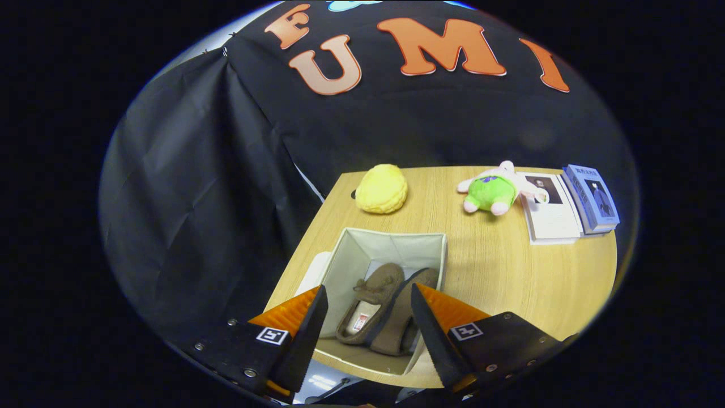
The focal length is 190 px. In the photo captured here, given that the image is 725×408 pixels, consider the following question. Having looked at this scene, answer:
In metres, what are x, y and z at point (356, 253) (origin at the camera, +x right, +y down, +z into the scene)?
(-0.022, 0.096, 0.360)

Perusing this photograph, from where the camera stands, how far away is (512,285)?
264 millimetres

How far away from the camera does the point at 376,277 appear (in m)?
0.320

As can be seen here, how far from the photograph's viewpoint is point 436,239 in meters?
0.271

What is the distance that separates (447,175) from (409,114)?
27.8cm

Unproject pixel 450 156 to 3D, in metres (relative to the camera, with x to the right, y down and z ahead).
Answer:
(0.311, -0.239, 0.624)

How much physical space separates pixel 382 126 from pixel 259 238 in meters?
0.770

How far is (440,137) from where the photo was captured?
0.578 meters

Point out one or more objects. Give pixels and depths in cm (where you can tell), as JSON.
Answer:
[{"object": "blue book", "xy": [592, 198]}, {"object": "open white booklet", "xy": [548, 212]}, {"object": "open white fabric storage box", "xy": [391, 241], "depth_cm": 31.1}, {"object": "yellow round plush", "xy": [382, 188], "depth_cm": 48.6}, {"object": "wooden table", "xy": [510, 272], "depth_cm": 28.8}]

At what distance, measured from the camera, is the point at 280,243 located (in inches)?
34.25

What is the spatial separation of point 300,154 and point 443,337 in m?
1.010

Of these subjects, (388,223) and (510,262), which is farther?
(388,223)

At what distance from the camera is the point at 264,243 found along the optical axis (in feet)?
2.575

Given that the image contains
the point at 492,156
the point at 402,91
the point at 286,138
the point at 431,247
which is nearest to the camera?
the point at 431,247

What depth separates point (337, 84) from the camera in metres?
0.523

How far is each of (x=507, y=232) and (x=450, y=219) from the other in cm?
16.4

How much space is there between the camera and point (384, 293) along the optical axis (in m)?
0.281
